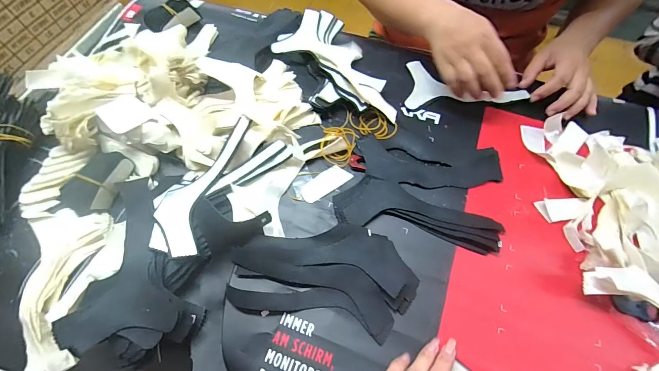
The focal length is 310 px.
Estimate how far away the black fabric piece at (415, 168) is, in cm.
41.8
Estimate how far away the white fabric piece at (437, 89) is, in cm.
47.6
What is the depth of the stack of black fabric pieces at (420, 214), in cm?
38.2
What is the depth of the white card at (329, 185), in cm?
41.0
